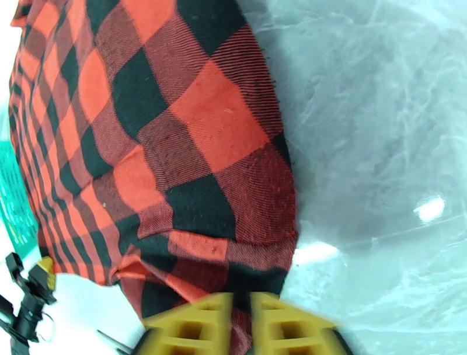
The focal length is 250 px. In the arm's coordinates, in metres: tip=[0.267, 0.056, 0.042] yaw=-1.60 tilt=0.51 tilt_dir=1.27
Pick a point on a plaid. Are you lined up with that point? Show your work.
Plaid: pixel (148, 139)
Going straight down, the gripper lands at: (264, 276)
Gap right in the image ≈ -0.066 m
Gap up in the image ≈ 0.056 m
Image right, in the arm's axes = (cos(yaw), sin(yaw)) = (cos(-1.60), sin(-1.60)) = (-0.029, -1.000)
Image up, in the arm's axes = (-sin(yaw), cos(yaw)) = (1.000, -0.029)
Move = gap right · image right + gap up · image up = -0.066 · (-0.029, -1.000) + 0.056 · (1.000, -0.029) = (0.058, 0.064) m
Goal = tip + move = (0.267, 0.056) + (0.058, 0.064) = (0.325, 0.120) m
Length of the move = √(0.058² + 0.064²) = 0.086 m
Lined up (within 0.02 m)? 0.086 ≥ 0.02, so no
